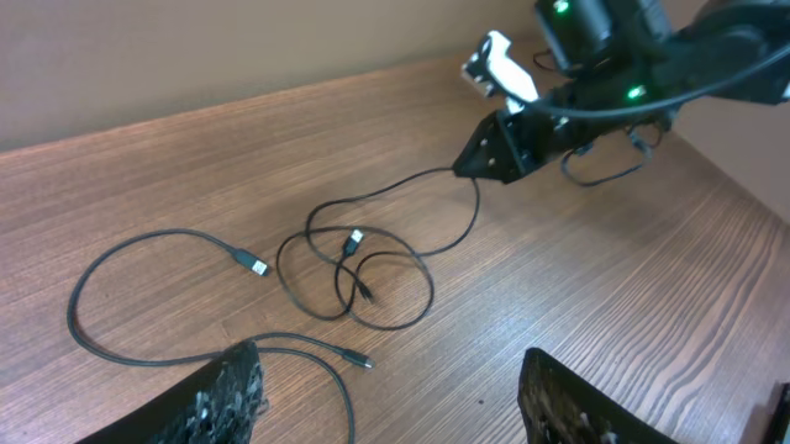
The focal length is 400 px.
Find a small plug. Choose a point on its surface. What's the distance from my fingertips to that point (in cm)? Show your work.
Where the fingertips would meet: at (391, 364), depth: about 9.5 cm
Small plug: at (245, 258), depth: about 41.6 cm
Ahead = object depth - fingertip depth = 41.6 - 9.5 = 32.1 cm
Right of the fingertips: about -15.6 cm
Down from the fingertips: about 0.3 cm
Distance = sqrt(ahead^2 + right^2 + down^2) = sqrt(32.1^2 + (-15.6)^2 + 0.3^2) = 35.7 cm
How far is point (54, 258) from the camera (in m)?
0.372
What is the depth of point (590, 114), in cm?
30.9
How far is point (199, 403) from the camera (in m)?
0.066
